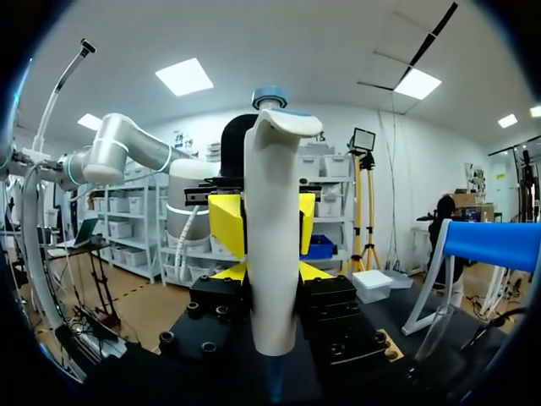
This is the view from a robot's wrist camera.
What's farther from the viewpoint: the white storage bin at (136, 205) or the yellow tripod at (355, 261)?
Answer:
the white storage bin
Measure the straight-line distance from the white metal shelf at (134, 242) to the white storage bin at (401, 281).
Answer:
approx. 2.985 meters
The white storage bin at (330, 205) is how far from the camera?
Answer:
approx. 1.759 meters
